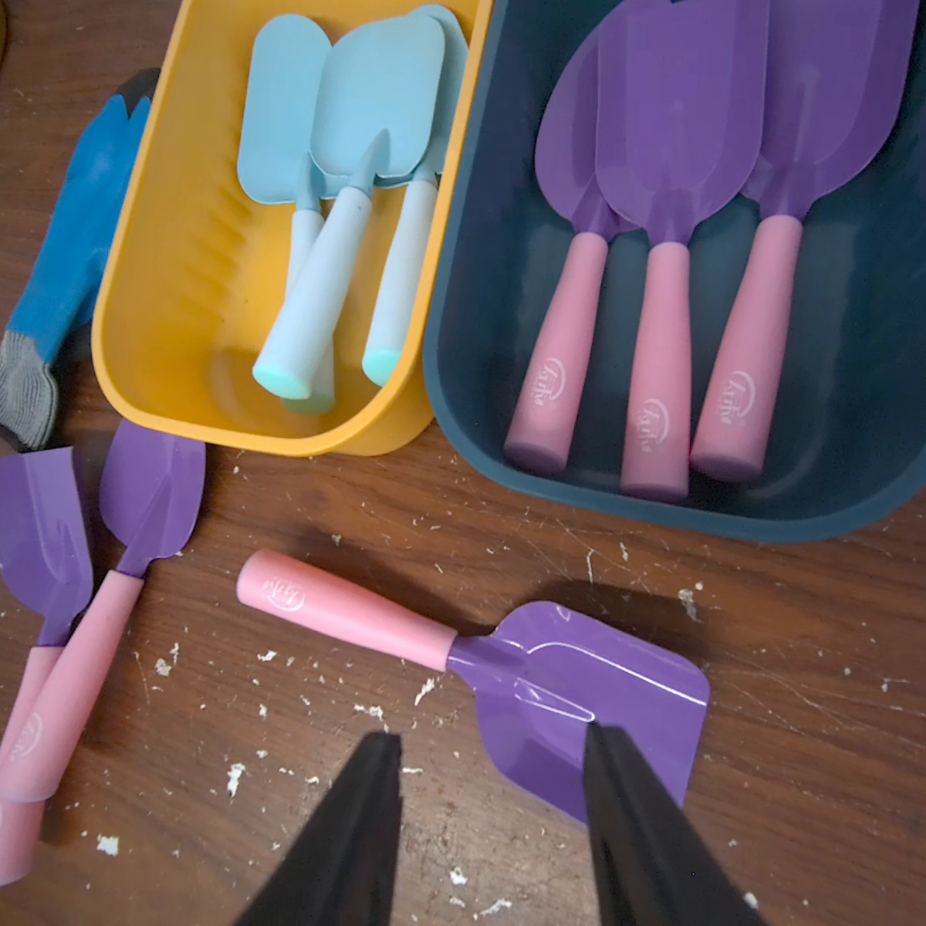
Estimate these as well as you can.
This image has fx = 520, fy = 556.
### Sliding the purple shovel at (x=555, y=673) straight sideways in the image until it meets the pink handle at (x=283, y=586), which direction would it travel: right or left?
Left

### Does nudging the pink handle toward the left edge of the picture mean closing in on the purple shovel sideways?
No

